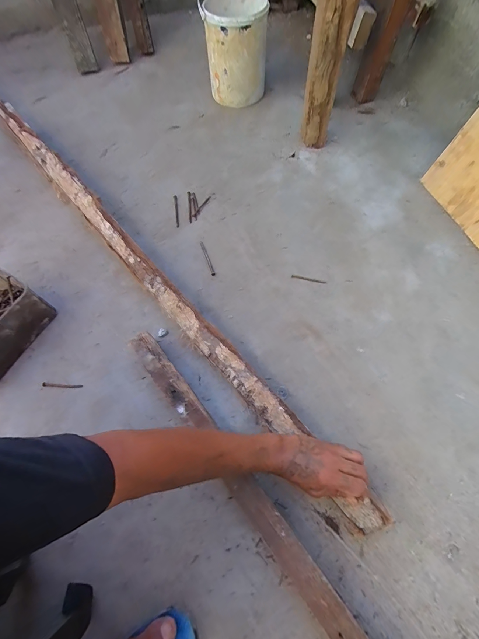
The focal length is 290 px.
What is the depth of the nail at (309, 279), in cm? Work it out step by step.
Opposite edges: (290, 276), (326, 283)
Actual size ≈ 7.8 cm
Size in pixels = √((326 − 290)² + (283 − 276)²) = 37 px
Depth = focal length × actual size / size in pixels = 290 × 7.8 / 37 = 61.1 cm
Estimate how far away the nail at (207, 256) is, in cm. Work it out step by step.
Opposite edges: (201, 241), (214, 276)
Actual size ≈ 8.4 cm
Size in pixels = √((214 − 201)² + (276 − 241)²) = 37 px
Depth = focal length × actual size / size in pixels = 290 × 8.4 / 37 = 65.8 cm
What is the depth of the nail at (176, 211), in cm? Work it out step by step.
Opposite edges: (175, 195), (178, 227)
Actual size ≈ 8.0 cm
Size in pixels = √((178 − 175)² + (227 − 195)²) = 32 px
Depth = focal length × actual size / size in pixels = 290 × 8.0 / 32 = 72.5 cm
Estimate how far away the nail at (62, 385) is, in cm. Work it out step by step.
Opposite edges: (42, 384), (82, 387)
Actual size ≈ 7.6 cm
Size in pixels = √((82 − 42)² + (387 − 384)²) = 40 px
Depth = focal length × actual size / size in pixels = 290 × 7.6 / 40 = 55.1 cm
